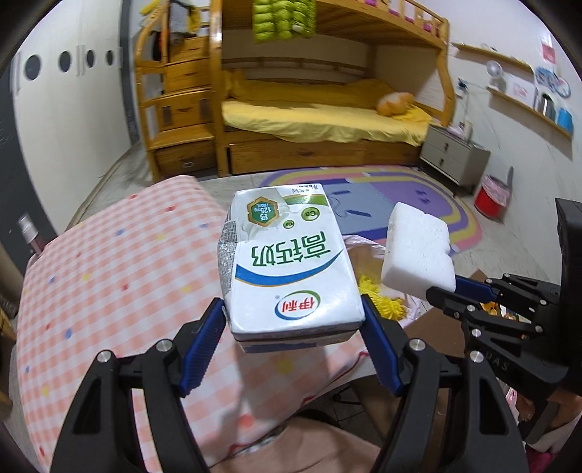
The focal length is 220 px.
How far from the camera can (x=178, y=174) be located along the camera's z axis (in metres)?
1.314

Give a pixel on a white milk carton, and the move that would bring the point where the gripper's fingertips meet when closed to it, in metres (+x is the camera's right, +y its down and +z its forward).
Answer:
(291, 262), offset (0.001, -0.026, -0.014)

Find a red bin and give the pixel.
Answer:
(491, 200)

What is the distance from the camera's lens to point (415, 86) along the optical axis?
1.629 metres

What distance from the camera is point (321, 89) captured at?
6.525 ft

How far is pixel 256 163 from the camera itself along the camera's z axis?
4.240 feet

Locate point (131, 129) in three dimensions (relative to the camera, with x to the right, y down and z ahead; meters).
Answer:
(-1.727, -1.270, 1.739)

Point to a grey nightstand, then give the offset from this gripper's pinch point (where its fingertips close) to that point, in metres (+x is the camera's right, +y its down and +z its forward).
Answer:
[455, 156], offset (1.192, -0.678, 1.072)

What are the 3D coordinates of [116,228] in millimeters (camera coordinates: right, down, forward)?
(-296, -30, 296)

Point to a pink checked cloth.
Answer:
(120, 277)

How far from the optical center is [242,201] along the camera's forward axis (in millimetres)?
149

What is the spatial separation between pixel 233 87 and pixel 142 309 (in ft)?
6.572

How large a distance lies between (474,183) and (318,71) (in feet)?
6.917

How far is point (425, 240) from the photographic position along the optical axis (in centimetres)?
18.4

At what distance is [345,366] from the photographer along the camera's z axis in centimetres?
17.5

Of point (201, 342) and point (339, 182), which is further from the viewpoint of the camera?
point (339, 182)

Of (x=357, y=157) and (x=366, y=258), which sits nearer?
(x=366, y=258)

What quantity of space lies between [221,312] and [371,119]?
5.832 feet

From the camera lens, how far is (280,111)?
1.180 m

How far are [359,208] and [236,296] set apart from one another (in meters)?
1.089

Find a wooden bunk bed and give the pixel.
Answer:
[320, 109]

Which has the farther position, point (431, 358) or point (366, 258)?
point (366, 258)
